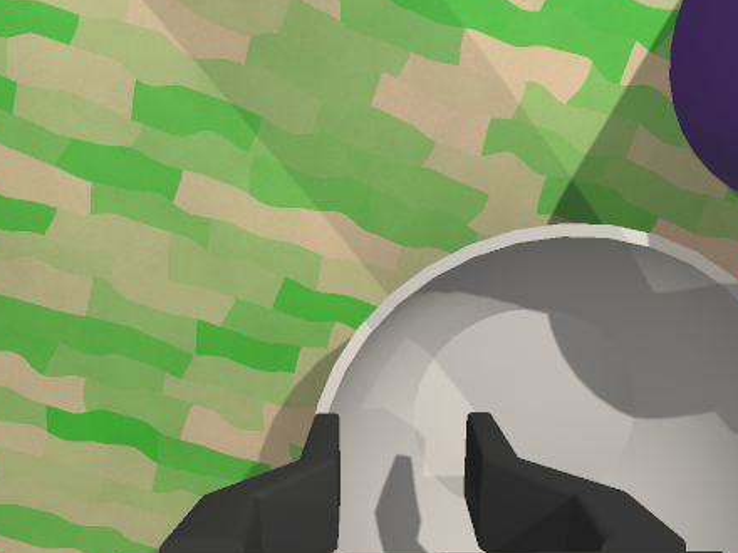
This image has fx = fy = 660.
* **tip-to-bowl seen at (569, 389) offset (mm; use signs: + is left and down and forward):** -51, -2, 35
* **finger-to-point (391, 138) gap (mm):** 84
